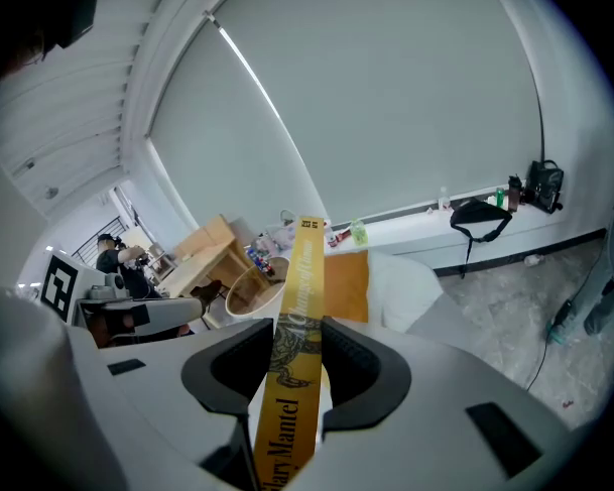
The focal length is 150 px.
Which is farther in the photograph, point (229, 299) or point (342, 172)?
point (229, 299)

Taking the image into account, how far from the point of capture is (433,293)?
1.528 feet

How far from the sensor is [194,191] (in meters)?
1.455

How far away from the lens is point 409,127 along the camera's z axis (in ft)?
2.065

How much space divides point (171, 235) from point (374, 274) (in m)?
2.800

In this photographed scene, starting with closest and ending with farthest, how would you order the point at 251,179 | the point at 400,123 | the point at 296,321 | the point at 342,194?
the point at 296,321 → the point at 400,123 → the point at 342,194 → the point at 251,179

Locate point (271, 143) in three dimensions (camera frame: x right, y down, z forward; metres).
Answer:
(-0.249, -0.728, 0.955)

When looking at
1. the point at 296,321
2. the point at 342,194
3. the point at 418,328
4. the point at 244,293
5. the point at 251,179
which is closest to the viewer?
the point at 296,321

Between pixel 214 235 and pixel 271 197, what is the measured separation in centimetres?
80.6

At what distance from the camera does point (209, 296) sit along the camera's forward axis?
1303 mm

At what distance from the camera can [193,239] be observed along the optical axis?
171.4 cm

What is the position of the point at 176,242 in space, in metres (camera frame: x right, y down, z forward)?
(-2.101, -0.042, 2.024)

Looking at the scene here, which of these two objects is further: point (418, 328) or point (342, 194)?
point (342, 194)

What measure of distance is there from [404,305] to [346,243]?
60.3cm

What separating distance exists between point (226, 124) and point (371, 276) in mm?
1449

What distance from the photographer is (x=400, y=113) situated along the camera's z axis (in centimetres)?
60.1

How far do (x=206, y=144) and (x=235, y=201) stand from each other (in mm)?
599

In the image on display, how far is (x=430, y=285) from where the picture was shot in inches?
18.86

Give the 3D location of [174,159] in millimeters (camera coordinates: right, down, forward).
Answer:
(-1491, -969, 1257)

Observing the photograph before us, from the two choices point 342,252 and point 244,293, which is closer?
point 342,252

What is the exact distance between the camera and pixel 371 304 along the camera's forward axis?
2.212 ft

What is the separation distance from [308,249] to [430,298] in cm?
60.8

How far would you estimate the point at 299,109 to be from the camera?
2.474ft
